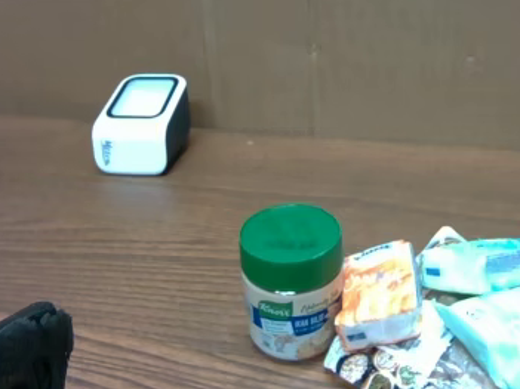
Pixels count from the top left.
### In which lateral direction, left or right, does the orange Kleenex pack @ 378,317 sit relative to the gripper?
Right.

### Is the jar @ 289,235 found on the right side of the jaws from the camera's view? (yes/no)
No.

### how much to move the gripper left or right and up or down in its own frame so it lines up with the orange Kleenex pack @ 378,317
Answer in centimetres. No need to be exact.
Right 4 centimetres, then down 13 centimetres.

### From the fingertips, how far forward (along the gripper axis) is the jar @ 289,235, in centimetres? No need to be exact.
18 centimetres.

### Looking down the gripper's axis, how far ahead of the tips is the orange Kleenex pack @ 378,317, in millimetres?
145 millimetres.

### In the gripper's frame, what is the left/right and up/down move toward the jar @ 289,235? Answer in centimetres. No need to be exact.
Left 2 centimetres, then down 10 centimetres.

